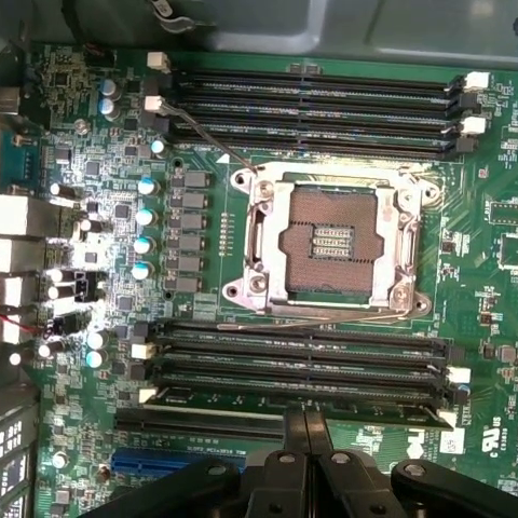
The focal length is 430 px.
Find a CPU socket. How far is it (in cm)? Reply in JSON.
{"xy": [331, 240], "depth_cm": 21.1}
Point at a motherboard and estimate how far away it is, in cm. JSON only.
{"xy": [375, 245], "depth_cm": 20.9}
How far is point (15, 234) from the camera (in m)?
0.193
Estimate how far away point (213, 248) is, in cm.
21.4
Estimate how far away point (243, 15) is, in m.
0.188
